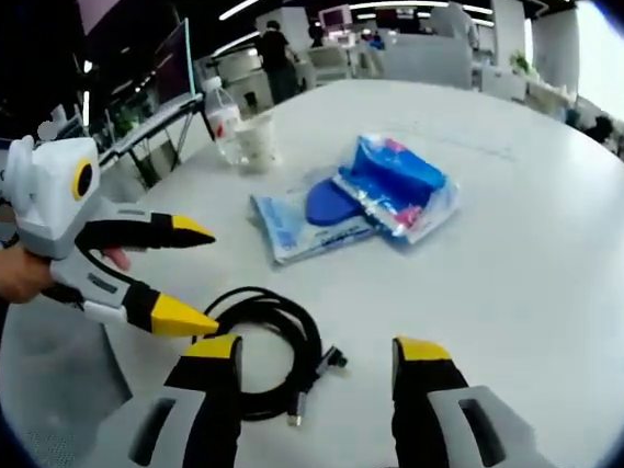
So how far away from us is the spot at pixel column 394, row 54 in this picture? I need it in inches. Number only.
34.6
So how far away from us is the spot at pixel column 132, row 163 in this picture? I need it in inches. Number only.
49.6
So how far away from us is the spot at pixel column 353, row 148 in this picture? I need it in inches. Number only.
14.6
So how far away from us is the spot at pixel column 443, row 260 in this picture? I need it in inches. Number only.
7.5
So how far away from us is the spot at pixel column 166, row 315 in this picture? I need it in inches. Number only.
4.7
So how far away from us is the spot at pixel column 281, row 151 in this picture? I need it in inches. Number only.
16.5
